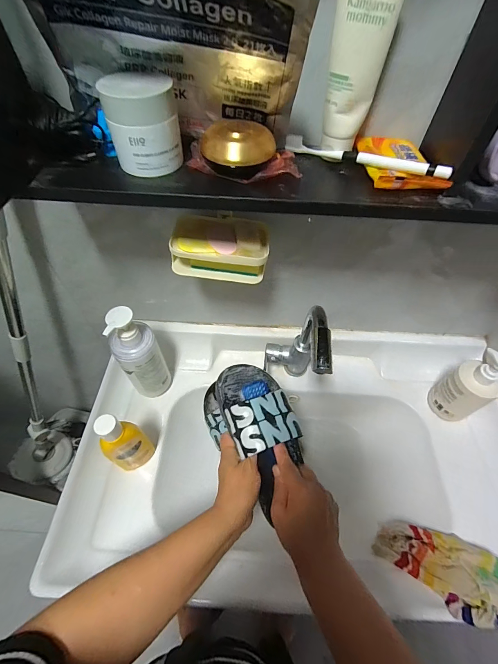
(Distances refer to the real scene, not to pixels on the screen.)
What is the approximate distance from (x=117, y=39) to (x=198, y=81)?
80 mm

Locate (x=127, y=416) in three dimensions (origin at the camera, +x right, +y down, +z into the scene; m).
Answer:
(-0.254, 0.175, 0.642)

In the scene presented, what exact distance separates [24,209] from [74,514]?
1.642ft

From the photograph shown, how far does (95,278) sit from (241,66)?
0.427m

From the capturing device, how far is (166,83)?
301 mm

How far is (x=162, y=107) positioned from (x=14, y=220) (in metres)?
0.343

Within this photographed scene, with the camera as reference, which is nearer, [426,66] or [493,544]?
[426,66]

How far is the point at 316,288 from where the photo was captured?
0.637m

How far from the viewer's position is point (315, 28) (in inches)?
11.76

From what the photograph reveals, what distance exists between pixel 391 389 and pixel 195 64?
0.683 m

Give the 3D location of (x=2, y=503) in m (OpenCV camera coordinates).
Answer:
(-1.016, 0.706, 1.270)

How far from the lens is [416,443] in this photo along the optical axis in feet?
2.065

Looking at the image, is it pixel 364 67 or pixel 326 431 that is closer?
pixel 364 67

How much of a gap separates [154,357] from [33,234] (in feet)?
0.945

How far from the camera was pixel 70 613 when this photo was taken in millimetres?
280

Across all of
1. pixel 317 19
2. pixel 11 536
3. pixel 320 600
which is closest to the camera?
pixel 317 19

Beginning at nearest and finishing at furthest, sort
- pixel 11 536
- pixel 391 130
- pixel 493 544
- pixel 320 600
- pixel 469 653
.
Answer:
pixel 320 600, pixel 391 130, pixel 493 544, pixel 469 653, pixel 11 536

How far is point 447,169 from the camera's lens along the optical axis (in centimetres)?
30.3

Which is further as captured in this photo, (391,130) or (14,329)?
(14,329)

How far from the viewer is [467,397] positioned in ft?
1.808

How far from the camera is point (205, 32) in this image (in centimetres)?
27.6

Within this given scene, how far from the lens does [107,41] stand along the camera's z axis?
0.969 ft

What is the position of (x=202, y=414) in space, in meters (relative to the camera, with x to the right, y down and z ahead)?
(-0.100, 0.178, 0.662)
